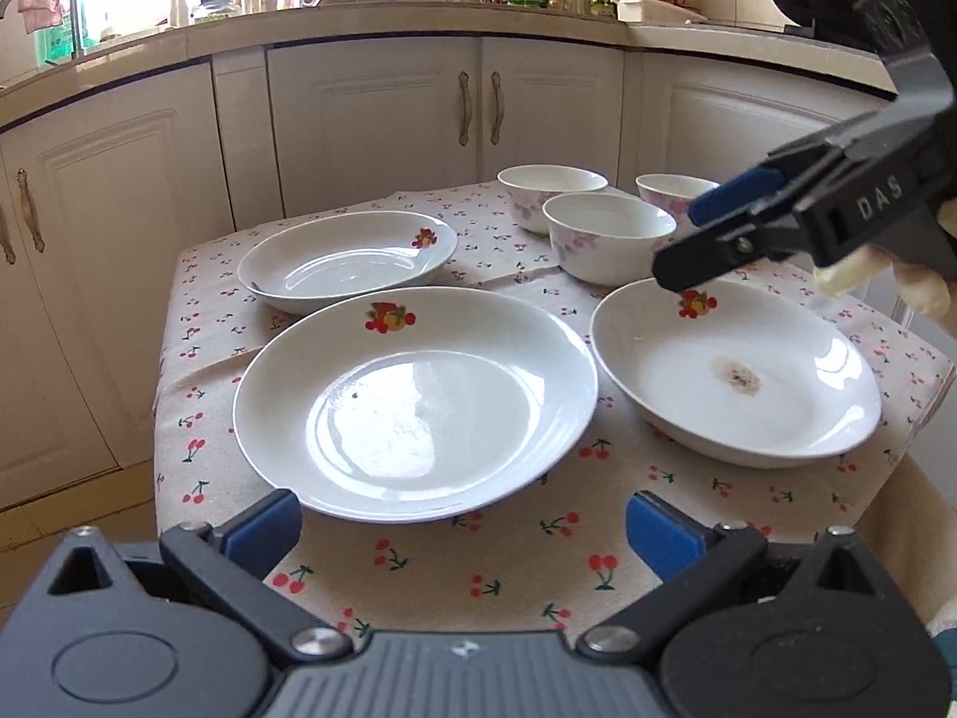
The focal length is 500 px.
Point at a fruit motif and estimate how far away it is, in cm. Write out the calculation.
Location: (387, 317)
Edges: (367, 318), (415, 318)
Apparent size = 415 − 367 = 48 px
True size ≈ 3.0 cm
Distance from the camera = focal length × true size / apparent size = 500 × 3.0 / 48 = 31.2 cm
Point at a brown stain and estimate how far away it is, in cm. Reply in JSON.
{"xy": [729, 371], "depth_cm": 27.5}
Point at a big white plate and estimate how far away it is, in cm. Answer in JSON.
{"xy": [311, 265], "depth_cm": 42.9}
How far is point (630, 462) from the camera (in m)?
0.23
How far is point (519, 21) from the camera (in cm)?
71.8
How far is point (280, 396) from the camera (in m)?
0.25
